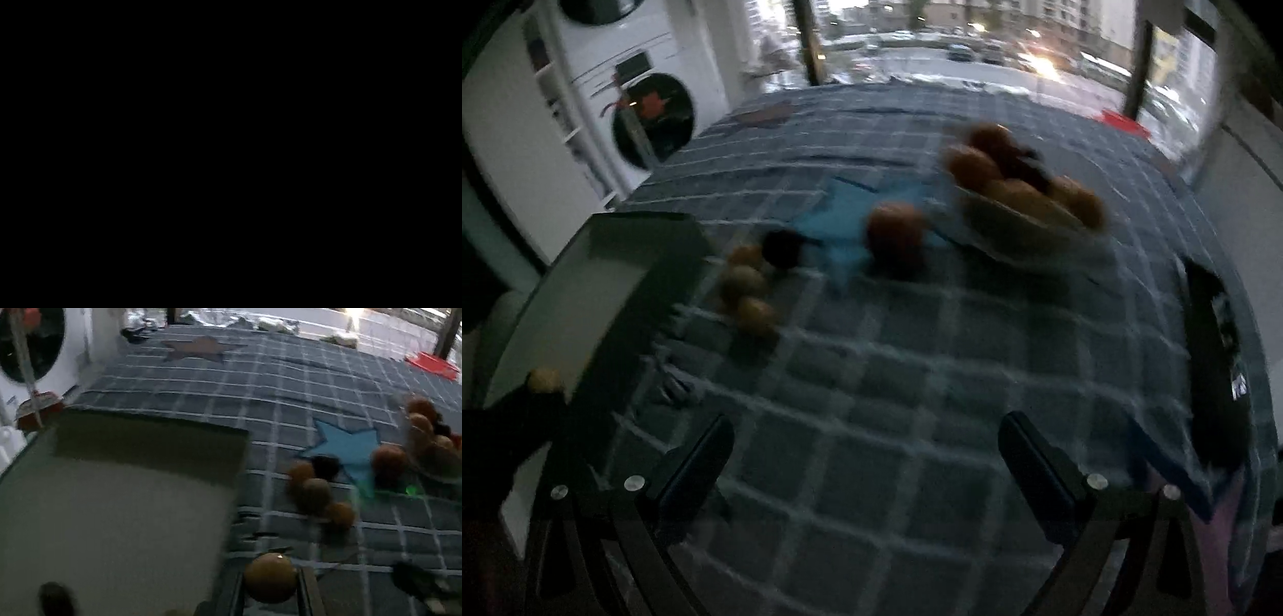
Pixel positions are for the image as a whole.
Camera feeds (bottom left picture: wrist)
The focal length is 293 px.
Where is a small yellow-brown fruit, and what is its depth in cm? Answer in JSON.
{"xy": [271, 577], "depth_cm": 11.1}
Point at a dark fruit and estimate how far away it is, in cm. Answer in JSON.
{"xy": [57, 604], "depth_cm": 12.9}
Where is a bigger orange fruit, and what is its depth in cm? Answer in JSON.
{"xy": [389, 460], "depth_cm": 25.8}
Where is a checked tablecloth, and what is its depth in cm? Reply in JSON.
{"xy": [410, 523], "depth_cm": 24.1}
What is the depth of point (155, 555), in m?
0.187
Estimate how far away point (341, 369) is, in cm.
45.2
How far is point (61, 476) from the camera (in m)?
0.218
